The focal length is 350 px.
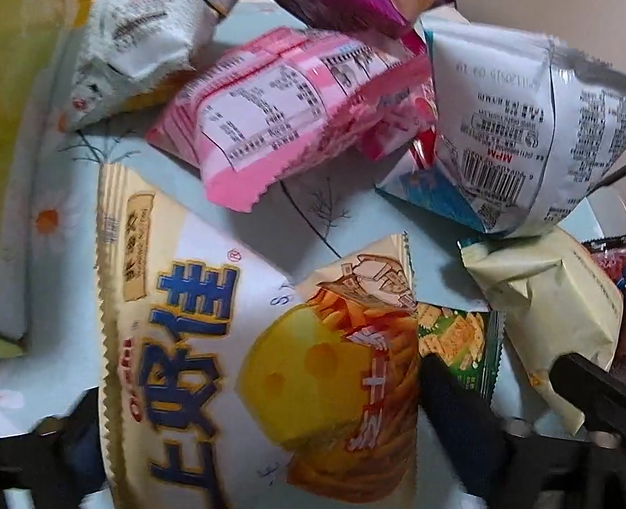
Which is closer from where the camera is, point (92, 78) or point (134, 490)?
point (134, 490)

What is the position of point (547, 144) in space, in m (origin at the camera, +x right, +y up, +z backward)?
(0.086, 0.040, -0.101)

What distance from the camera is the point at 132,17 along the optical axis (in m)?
0.11

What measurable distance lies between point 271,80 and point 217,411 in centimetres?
10.6

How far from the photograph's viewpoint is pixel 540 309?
146mm

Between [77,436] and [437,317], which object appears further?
[437,317]

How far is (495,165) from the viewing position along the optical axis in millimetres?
117

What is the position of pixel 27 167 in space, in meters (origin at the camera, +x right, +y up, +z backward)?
(-0.158, 0.050, -0.143)

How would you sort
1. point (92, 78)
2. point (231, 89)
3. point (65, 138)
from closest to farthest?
point (231, 89) → point (92, 78) → point (65, 138)

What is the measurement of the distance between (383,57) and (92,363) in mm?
190

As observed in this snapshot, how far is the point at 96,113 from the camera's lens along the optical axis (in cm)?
15.5

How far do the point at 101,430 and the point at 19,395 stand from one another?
0.11 m

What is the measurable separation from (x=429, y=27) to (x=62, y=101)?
0.747 feet

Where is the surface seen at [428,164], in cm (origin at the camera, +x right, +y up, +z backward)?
(6.2, 4.8, -17.5)

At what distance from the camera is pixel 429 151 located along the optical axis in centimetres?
17.7

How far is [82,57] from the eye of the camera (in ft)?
0.42

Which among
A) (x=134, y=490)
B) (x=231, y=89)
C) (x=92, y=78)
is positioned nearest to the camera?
(x=134, y=490)

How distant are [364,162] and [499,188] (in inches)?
3.85

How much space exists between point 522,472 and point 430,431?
0.11 m

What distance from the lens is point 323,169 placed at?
198mm

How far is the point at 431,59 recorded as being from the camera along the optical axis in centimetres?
10.3

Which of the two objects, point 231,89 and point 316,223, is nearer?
point 231,89

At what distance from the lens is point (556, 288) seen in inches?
5.48
